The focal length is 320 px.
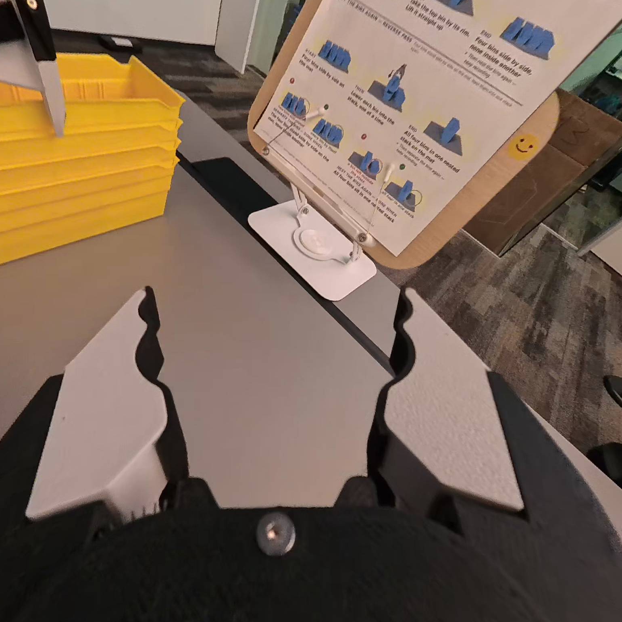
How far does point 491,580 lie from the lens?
0.159 feet

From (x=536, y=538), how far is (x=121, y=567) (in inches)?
2.55

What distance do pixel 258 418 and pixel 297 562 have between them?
341mm

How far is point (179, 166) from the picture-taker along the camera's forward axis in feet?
1.919

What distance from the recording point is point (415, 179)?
15.77 inches

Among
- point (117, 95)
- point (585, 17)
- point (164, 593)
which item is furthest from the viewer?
point (117, 95)

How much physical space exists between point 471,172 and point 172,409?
0.405 meters

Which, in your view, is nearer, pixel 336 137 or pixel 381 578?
pixel 381 578

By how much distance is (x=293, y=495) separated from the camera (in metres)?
0.341

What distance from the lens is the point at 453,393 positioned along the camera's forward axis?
8.3cm

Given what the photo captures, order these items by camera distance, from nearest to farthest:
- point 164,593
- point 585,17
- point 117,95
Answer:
1. point 164,593
2. point 585,17
3. point 117,95

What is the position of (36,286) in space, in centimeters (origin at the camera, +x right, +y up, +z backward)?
(-32.2, 2.9, -34.8)

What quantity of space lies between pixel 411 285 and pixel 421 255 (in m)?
1.593

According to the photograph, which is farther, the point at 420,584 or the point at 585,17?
the point at 585,17

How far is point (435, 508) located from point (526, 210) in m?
2.819

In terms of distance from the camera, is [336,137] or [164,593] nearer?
[164,593]

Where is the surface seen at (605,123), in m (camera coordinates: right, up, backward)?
(1.632, 1.061, -1.991)

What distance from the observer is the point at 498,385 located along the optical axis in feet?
0.285

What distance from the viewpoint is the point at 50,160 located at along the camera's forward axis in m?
0.298

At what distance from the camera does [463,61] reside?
0.359 m

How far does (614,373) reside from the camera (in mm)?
2235

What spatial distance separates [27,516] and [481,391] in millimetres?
97

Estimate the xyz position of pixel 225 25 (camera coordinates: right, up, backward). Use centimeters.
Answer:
(-80.1, 259.8, -285.1)
